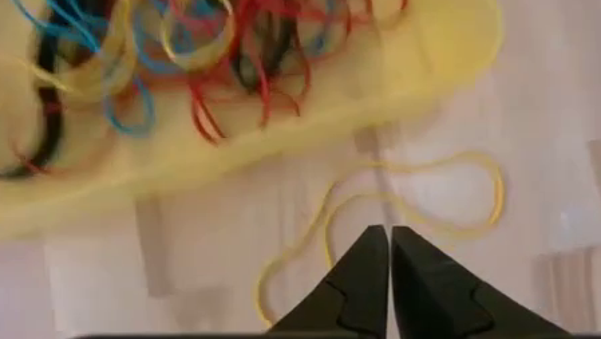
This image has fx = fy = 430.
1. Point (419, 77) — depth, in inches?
About 8.3 inches.
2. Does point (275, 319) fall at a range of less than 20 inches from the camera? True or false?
true
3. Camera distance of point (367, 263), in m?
Around 0.081 metres.
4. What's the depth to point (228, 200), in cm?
Maybe 21.3 centimetres.
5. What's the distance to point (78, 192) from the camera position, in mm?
The depth is 221 millimetres.
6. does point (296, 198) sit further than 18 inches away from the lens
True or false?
false
